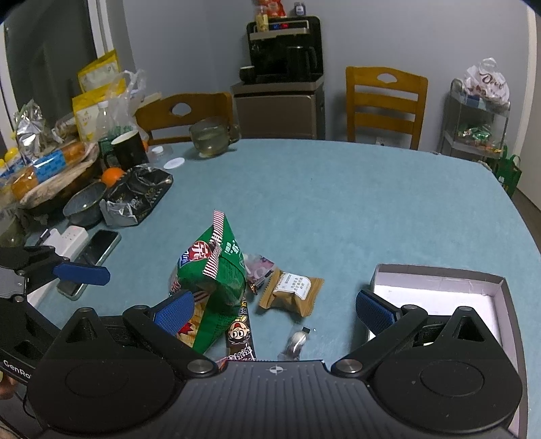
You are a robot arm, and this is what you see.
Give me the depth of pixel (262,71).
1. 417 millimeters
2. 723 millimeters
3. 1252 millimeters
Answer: 3
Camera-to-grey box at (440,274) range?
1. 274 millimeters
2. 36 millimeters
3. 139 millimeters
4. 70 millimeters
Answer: 1
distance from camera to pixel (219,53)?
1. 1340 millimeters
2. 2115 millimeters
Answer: 1
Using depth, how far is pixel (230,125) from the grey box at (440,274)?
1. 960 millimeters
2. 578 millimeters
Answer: 2
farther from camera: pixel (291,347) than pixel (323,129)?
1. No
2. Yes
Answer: 1
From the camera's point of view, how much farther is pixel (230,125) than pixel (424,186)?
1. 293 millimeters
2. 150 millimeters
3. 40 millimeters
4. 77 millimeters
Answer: 2
